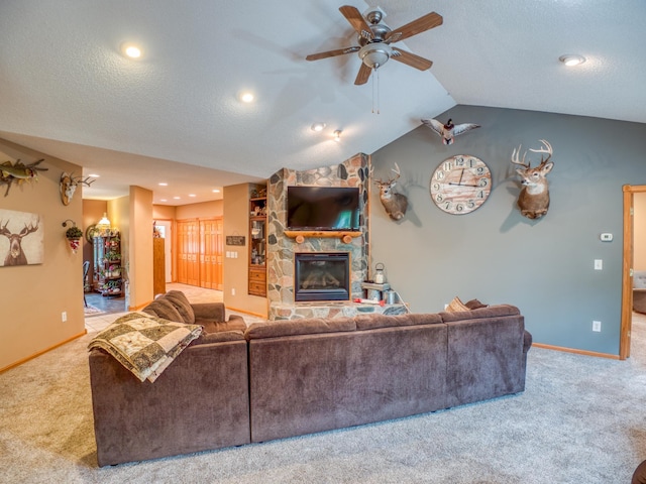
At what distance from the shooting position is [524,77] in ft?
11.2

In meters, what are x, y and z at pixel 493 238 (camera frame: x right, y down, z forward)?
(2.37, -0.05, 4.55)

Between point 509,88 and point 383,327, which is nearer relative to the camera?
point 383,327

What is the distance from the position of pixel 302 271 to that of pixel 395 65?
332 cm

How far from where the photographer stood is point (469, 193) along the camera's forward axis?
4.70 metres

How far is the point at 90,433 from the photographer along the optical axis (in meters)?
2.35

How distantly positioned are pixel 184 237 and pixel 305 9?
8392 millimetres

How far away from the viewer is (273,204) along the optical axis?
18.3 ft

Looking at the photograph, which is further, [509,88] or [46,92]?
[509,88]

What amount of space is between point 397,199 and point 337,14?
115 inches

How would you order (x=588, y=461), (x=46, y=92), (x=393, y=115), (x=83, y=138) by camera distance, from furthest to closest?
(x=393, y=115) → (x=83, y=138) → (x=46, y=92) → (x=588, y=461)

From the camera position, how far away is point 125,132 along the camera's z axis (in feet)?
12.1

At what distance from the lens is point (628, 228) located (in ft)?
12.3

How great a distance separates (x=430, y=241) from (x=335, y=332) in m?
3.25

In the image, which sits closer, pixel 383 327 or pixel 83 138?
pixel 383 327

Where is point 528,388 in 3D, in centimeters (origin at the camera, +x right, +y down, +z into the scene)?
(191, 136, 303)

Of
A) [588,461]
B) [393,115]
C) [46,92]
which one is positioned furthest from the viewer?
[393,115]

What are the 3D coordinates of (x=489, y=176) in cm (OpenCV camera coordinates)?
(231, -91, 454)

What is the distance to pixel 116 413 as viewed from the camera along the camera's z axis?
195 centimetres

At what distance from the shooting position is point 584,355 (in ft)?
13.0

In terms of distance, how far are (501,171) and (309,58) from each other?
10.4ft

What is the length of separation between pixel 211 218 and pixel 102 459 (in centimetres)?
736

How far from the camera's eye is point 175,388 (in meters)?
2.02
